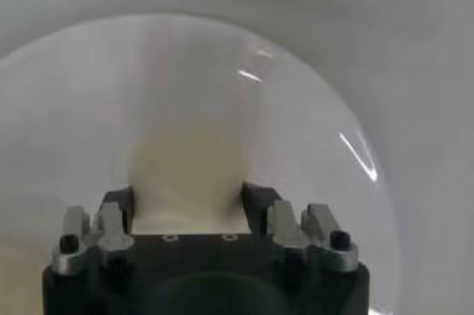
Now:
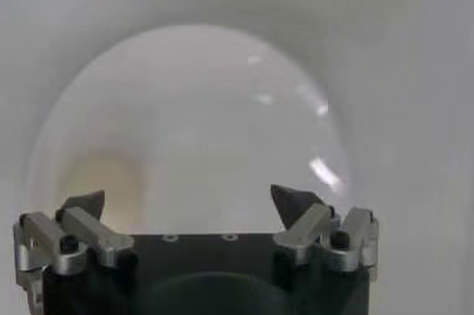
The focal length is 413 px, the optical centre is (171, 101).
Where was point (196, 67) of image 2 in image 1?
[155, 84]
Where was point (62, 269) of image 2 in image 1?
on the gripper
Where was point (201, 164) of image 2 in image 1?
hidden
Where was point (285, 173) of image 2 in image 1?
hidden
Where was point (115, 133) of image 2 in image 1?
[22, 202]
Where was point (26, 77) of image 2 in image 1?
out of view
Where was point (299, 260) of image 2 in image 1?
on the gripper
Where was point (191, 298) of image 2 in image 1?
on the gripper
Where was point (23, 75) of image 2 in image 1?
out of view
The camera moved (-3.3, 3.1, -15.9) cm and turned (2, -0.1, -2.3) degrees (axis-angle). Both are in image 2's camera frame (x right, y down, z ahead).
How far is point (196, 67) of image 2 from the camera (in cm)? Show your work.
Same point in image 1: (155, 84)
Lens distortion: small
Without the rotation = (155, 84) rotated by (-2, 0.1, 2.3) degrees = (156, 98)
Disparity in x = 156 - 196 = -40 px
Pixels from centre = 156 - 171 = -15 px
Depth = (focal length * move right - pixels from centre * move ahead) / disparity = (413 * (-3.3) - (-15) * (-15.9)) / (-40) = (-1362.9 - 238.5) / (-40) = -1601.4 / (-40) = 40.0 cm
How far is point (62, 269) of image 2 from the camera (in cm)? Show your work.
Same point in image 1: it moves with the camera, so can't triangulate
Depth: about 14.5 cm
